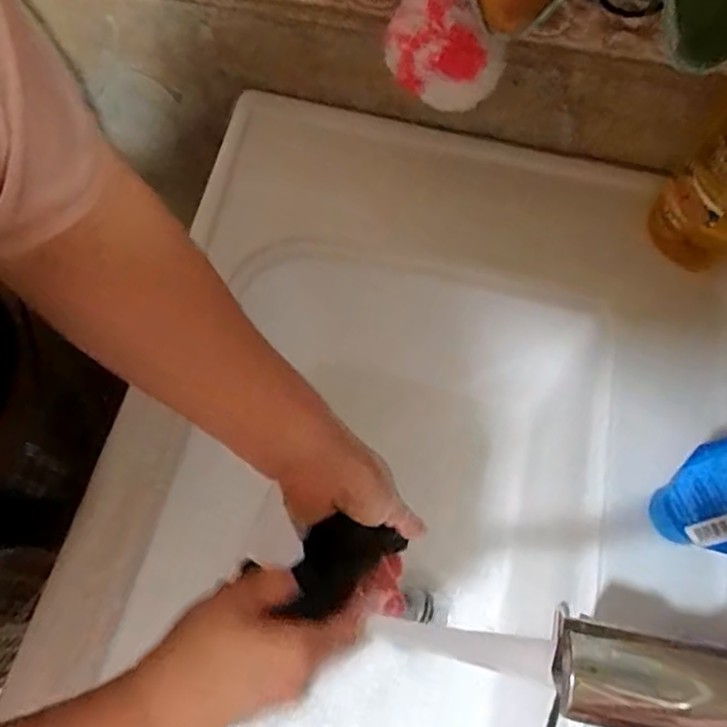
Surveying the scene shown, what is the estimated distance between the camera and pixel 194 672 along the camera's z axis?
0.313 meters

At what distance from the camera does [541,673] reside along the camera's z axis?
1.723 feet

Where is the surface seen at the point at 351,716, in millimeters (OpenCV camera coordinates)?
(-10, 295, 536)

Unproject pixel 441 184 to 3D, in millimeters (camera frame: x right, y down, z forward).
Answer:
(73, -168, 562)

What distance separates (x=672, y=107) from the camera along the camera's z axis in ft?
1.538

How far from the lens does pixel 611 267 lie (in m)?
0.558

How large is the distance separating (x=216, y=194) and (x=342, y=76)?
0.548ft

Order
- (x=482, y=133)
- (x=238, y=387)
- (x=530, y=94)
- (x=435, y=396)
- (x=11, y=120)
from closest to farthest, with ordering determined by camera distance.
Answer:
1. (x=11, y=120)
2. (x=238, y=387)
3. (x=530, y=94)
4. (x=482, y=133)
5. (x=435, y=396)

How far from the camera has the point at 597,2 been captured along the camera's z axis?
1.314ft

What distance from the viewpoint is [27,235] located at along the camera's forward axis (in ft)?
0.940

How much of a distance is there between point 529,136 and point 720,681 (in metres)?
0.451

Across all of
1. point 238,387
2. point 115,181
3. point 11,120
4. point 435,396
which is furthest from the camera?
point 435,396

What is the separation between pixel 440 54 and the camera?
0.388m

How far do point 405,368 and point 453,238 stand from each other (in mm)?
137

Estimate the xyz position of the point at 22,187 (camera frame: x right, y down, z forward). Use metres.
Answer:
(-0.152, -0.079, 0.265)

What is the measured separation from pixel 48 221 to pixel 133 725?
0.786 feet

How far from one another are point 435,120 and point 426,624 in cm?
45.0

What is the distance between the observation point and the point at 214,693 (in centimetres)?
31.4

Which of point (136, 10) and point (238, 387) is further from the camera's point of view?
point (136, 10)

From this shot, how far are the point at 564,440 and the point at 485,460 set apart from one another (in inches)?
2.99

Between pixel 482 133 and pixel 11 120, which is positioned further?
pixel 482 133

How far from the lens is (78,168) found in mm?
285

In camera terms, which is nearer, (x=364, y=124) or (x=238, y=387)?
(x=238, y=387)
